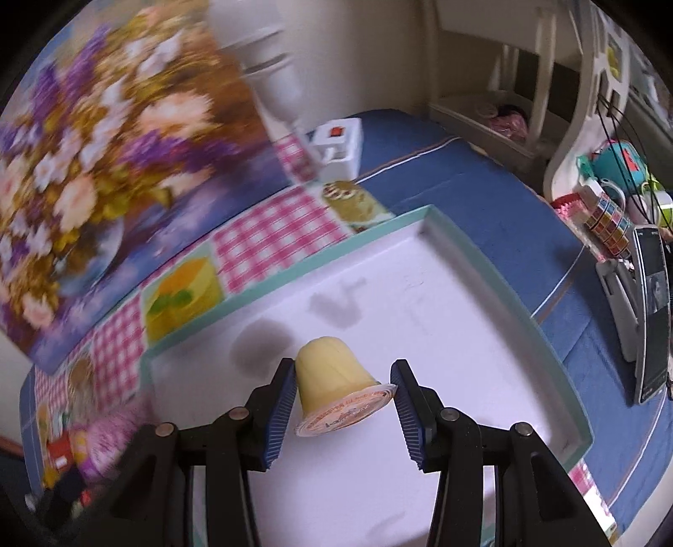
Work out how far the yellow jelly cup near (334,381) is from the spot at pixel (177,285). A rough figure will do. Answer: About 23 centimeters.
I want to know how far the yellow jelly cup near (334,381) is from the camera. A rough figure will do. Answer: About 11 centimeters.
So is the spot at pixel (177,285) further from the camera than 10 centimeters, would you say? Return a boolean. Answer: True
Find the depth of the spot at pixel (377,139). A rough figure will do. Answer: About 31 centimeters.
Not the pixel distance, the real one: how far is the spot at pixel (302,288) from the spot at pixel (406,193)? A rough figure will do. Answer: About 15 centimeters.
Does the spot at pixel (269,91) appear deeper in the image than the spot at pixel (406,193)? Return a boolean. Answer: False
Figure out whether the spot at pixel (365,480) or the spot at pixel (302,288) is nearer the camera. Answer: The spot at pixel (365,480).
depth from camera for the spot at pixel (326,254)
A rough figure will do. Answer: About 19 centimeters.
